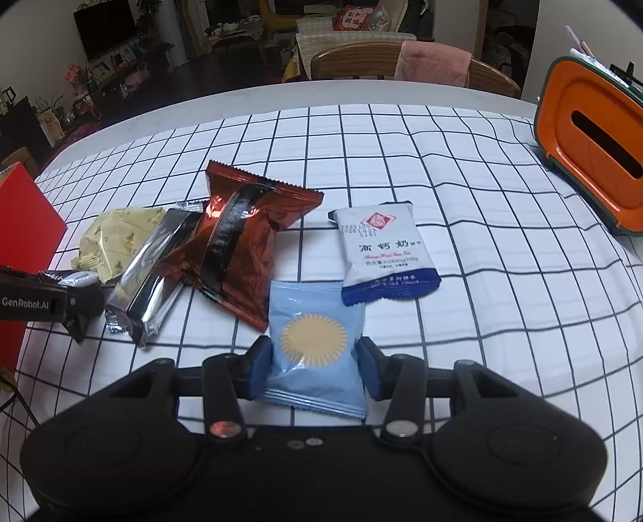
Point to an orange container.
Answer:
(595, 149)

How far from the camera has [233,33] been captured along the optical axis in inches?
90.49

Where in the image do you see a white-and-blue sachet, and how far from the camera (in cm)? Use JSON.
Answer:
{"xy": [384, 253], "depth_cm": 18.8}

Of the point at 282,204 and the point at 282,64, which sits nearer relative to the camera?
the point at 282,204

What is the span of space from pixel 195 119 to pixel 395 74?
436 millimetres

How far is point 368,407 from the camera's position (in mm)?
140

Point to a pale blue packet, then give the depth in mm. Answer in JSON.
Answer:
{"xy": [316, 345], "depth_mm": 145}

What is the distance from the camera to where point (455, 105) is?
348 mm

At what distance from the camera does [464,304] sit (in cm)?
18.1

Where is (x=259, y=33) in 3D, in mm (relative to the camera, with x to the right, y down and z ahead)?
(-592, -2537, 2364)

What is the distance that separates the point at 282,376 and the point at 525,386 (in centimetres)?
14.9

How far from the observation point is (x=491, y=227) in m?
0.217

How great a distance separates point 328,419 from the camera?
0.139 m

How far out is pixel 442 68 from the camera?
0.474 metres

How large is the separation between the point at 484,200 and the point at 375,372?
0.210m

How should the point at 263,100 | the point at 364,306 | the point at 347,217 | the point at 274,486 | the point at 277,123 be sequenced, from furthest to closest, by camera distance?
the point at 263,100 → the point at 277,123 → the point at 347,217 → the point at 364,306 → the point at 274,486

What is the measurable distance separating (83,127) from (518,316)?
2.871m

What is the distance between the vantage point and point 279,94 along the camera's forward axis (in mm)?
391

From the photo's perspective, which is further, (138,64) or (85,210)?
(138,64)

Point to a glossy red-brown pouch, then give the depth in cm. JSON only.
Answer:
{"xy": [245, 245], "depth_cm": 16.9}

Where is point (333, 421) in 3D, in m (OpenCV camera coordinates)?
(0.009, 0.075, 0.138)
